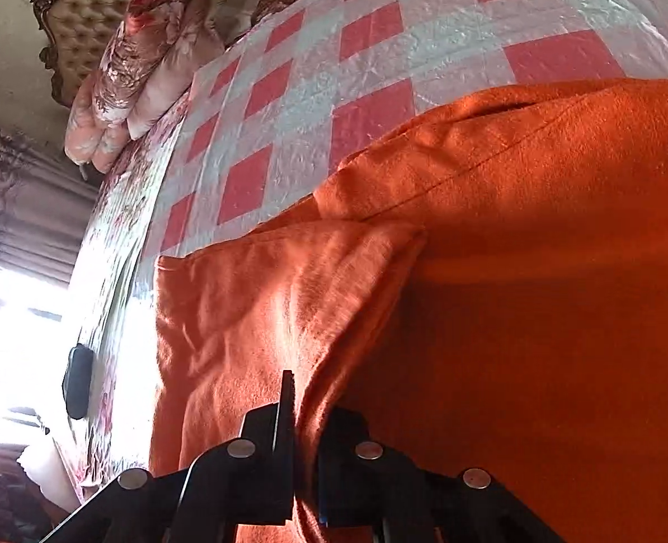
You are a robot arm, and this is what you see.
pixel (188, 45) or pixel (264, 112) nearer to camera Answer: pixel (264, 112)
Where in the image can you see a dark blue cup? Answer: no dark blue cup in view
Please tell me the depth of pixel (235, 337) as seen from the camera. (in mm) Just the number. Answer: 165
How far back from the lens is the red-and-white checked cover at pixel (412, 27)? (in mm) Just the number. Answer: 191
